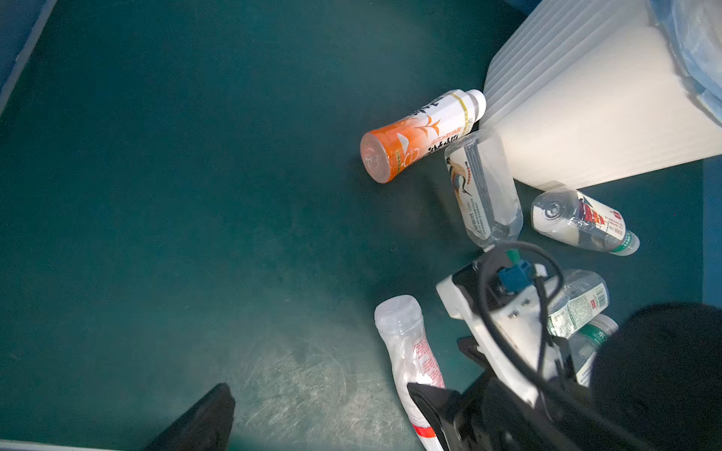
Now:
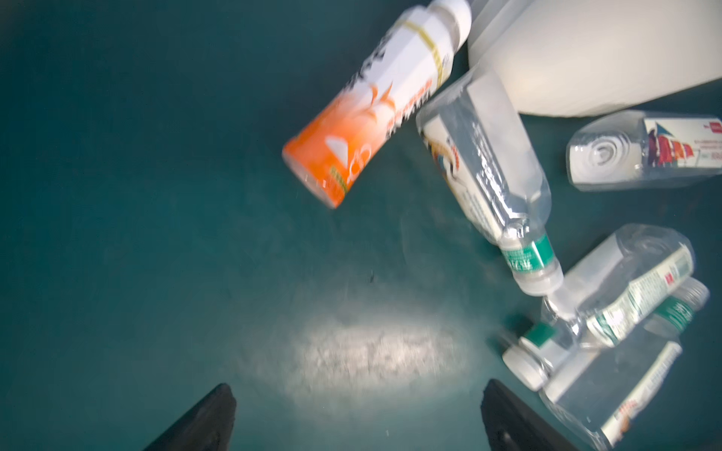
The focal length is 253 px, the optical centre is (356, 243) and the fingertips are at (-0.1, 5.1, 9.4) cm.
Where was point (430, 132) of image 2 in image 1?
[453, 158]
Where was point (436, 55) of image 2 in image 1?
[466, 115]
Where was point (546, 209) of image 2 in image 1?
[518, 228]
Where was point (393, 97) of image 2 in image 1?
[439, 127]
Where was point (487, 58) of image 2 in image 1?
[495, 127]
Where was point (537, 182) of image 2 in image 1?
[515, 211]
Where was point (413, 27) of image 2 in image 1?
[456, 97]
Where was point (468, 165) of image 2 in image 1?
[476, 183]
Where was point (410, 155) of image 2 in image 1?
[433, 180]
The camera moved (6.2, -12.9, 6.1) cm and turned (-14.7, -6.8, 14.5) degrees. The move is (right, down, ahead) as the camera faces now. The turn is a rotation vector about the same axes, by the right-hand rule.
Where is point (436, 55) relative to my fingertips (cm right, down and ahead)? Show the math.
Match in image 1: (466, 115)
Lens distortion: small
Corrected for the turn = (466, 115) rotated by (14.7, 6.8, -14.5) degrees = (476, -30)
Shift in y = -30 - 55 = -85 px
Pixels from centre = -30 - 243 = -273 px
Depth = (focal length * move down - pixels from centre * move ahead) / shift = (253 * (-12.9) - (-273) * 6.1) / (-85) = (-3263.7 - (-1665.3)) / (-85) = -1598.4 / (-85) = 18.8 cm
Right of the camera: about 5.9 cm
Down from the camera: about -13.2 cm
Offset = (right, down, depth) - fingertips = (5.9, -13.2, 18.8) - (-0.1, 5.1, 9.4) = (6.0, -18.3, 9.4) cm
Between the fingers? no
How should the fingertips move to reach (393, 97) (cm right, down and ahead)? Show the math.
Match in image 1: (439, 127)
Lens distortion: small
Corrected for the turn = (439, 127) rotated by (14.7, 6.8, -14.5) degrees = (444, 1)
Shift in y = 1 - 97 = -96 px
Pixels from centre = 1 - 243 = -242 px
Depth = (focal length * move down - pixels from centre * move ahead) / shift = (253 * (-12.9) - (-242) * 6.1) / (-96) = (-3263.7 - (-1476.2)) / (-96) = -1787.5 / (-96) = 18.6 cm
Right of the camera: about 2.7 cm
Down from the camera: about -10.2 cm
Offset = (right, down, depth) - fingertips = (2.7, -10.2, 18.6) - (-0.1, 5.1, 9.4) = (2.8, -15.3, 9.2) cm
Between the fingers? no
